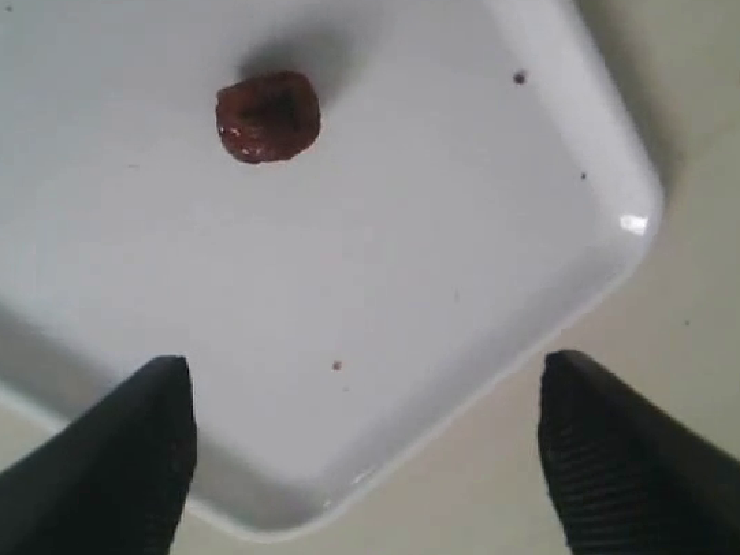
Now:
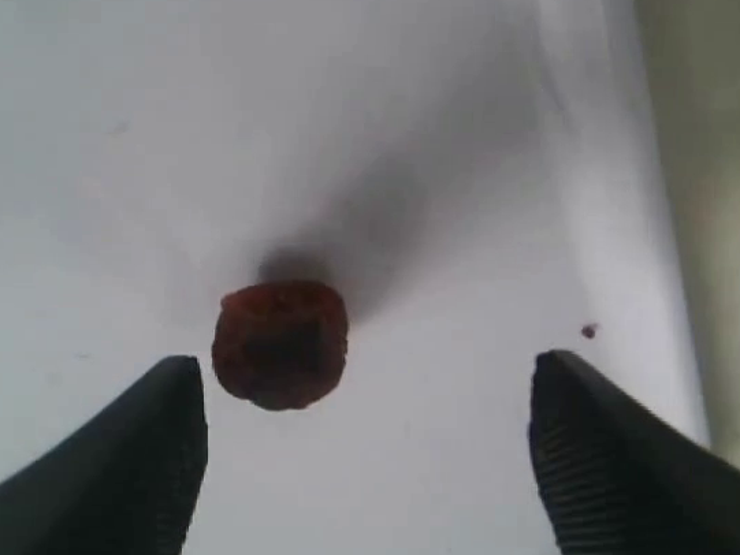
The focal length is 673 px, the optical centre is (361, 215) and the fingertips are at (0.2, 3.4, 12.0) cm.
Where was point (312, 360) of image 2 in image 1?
[292, 116]
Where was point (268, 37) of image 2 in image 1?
out of view
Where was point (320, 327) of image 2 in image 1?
[293, 93]
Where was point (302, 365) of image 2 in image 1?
[286, 122]
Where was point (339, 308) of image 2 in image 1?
[308, 85]
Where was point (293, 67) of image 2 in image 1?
out of view
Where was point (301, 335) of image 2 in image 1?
[280, 99]
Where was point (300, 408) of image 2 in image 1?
[288, 159]
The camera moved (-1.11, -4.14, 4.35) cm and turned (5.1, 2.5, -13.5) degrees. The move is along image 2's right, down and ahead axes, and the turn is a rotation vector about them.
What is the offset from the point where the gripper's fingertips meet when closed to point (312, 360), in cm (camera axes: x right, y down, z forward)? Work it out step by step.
In image 1: (292, 116)
Lens distortion: small
With the camera's turn undone = (292, 116) rotated by (-5.1, -2.5, 13.5) degrees = (281, 159)
Shift in y = 159 - 360 = -201 px
Pixels from centre = 159 - 215 = -56 px
Depth = (focal length * move down - pixels from centre * move ahead) / shift = (673 * (-4.14) - (-56) * 4.35) / (-201) = (-2786.22 - (-243.6)) / (-201) = -2542.62 / (-201) = 12.6 cm
Right of the camera = (x - centre x) * depth / focal length = (312 - 361) * 12.6 / 673 = -0.9 cm
Down from the camera = (y - centre y) * depth / focal length = (360 - 215) * 12.6 / 673 = 2.7 cm
Offset = (right, down, depth) - fingertips = (-0.9, 2.7, 12.6) - (0.2, 3.4, 12.0) = (-1.1, -0.7, 0.6) cm
Between the fingers? maybe
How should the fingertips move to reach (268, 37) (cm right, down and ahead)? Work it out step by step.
In image 1: out of view, so can't triangulate
Depth: about 11.8 cm
Right of the camera = (x - centre x) * depth / focal length = (268 - 361) * 11.8 / 673 = -1.6 cm
Down from the camera = (y - centre y) * depth / focal length = (37 - 215) * 11.8 / 673 = -3.1 cm
Offset = (right, down, depth) - fingertips = (-1.6, -3.1, 11.8) - (0.2, 3.4, 12.0) = (-1.8, -6.5, -0.2) cm
Between the fingers? no
